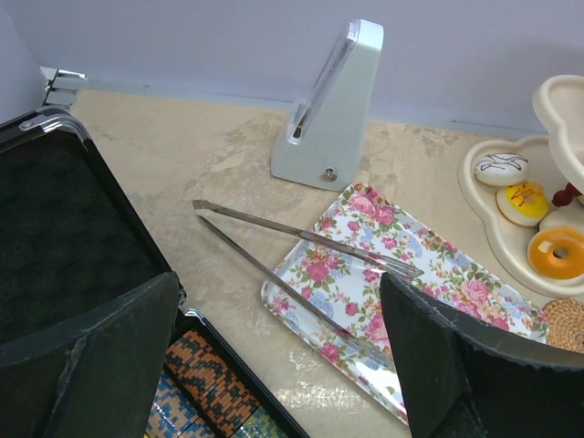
From the lens, the surface at <562, 424> is about 2.1 in away.
From the lens, the surface at <328, 334> is about 15.2 in away.
The real-world distance between the surface at <472, 210> and the surface at <46, 60> is approximately 25.3 in.
From the camera's viewpoint, the farther of the surface at <46, 60> and the surface at <542, 312> is the surface at <46, 60>.
The surface at <542, 312> and the surface at <328, 334> sit about 10.8 in from each other.
The range from the camera to the surface at <472, 210> is 19.7 in.
The surface at <38, 248> lies at roughly 9.0 in from the camera.
The camera sees the surface at <255, 192> at a depth of 18.0 in.
